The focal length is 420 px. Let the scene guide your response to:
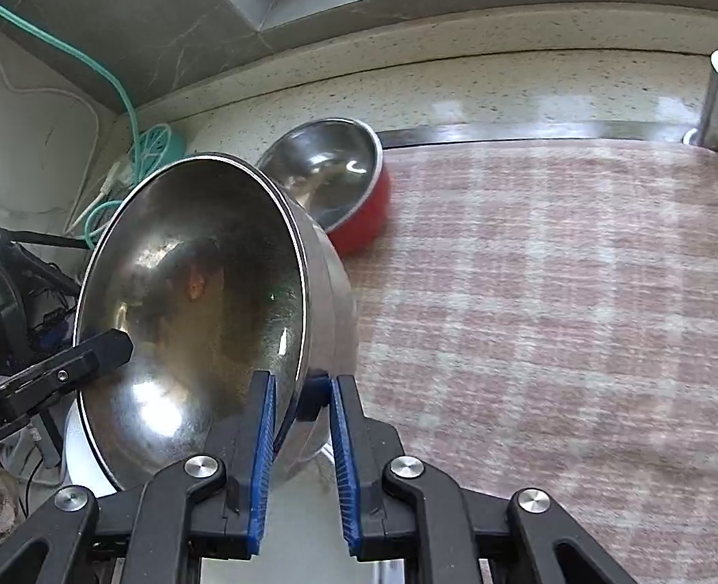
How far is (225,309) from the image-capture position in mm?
184

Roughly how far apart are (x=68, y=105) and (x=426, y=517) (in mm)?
731

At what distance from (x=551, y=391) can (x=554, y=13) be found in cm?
32.0

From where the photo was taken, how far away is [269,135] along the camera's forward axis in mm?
463

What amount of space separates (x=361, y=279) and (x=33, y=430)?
0.465 m

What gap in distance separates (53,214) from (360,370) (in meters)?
0.552

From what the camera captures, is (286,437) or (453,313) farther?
(453,313)

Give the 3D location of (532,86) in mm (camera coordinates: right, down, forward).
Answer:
(168, -185, 336)

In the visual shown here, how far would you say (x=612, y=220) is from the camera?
0.799ft

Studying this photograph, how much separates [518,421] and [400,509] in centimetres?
18.2

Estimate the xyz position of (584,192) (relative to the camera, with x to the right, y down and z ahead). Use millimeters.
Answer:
(159, -67, 259)

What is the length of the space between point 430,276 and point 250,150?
0.296 metres

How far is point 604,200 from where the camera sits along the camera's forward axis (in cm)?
25.0

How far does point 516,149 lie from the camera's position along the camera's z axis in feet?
0.956

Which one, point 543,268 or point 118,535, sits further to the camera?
point 543,268

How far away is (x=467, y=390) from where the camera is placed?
0.825 ft

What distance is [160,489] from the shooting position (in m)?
0.069

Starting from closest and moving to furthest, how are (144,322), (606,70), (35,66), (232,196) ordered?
(232,196)
(144,322)
(606,70)
(35,66)

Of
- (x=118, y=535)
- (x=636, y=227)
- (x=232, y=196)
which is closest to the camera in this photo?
(x=118, y=535)

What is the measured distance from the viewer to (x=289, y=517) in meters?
0.247

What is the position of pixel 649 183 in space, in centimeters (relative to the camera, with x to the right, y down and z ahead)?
(20.7, -7.1, 23.7)

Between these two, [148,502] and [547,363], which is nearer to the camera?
[148,502]

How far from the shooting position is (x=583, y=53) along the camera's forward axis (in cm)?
32.0
